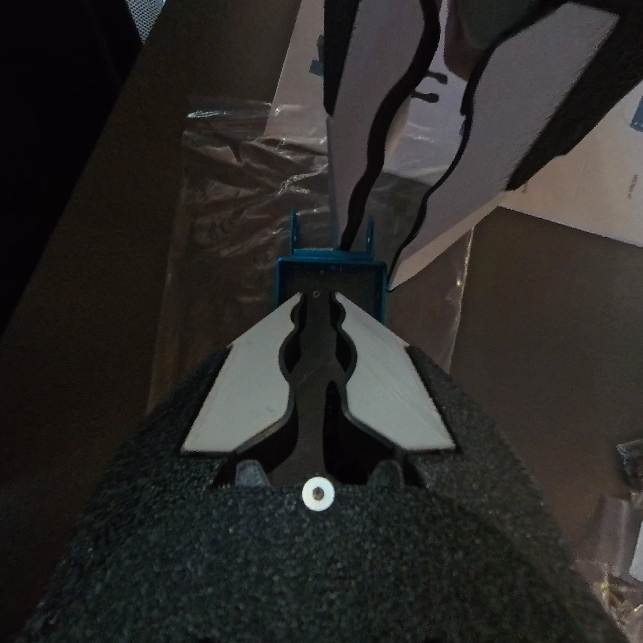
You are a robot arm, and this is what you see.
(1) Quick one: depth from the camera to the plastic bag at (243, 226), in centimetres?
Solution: About 16.2 cm
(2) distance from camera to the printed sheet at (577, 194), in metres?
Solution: About 0.159 m
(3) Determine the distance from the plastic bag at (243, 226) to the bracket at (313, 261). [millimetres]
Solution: About 57 mm
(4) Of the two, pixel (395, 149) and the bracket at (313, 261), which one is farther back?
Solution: Pixel (395, 149)
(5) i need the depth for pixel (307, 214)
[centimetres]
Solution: About 16.2 cm
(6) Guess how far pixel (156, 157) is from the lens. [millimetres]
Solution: About 162 mm
